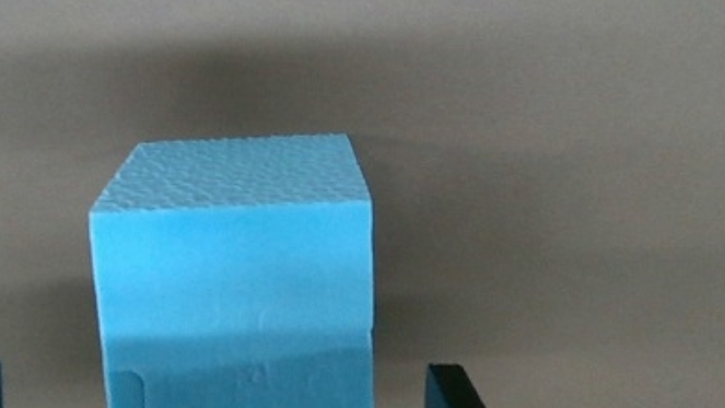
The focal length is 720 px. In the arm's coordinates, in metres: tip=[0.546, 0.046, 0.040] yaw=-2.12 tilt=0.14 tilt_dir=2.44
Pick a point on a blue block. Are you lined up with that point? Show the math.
Blue block: pixel (234, 303)
Where the gripper would land: (216, 378)
Error right in the image ≈ 0.005 m
Error up in the image ≈ 0.026 m
Image right, in the arm's axes = (cos(yaw), sin(yaw)) = (cos(-2.12), sin(-2.12)) = (-0.522, -0.853)
Image up, in the arm's axes = (-sin(yaw), cos(yaw)) = (0.853, -0.522)
Move = error right × image right + error up × image up = 0.005 × (-0.522, -0.853) + 0.026 × (0.853, -0.522) = (0.020, -0.018) m
Target = tip + move = (0.546, 0.046) + (0.020, -0.018) = (0.566, 0.028) m
Length of the move = √(0.020² + (-0.018)²) = 0.027 m
Lined up (within 0.02 m)? 0.027 ≥ 0.02, so no
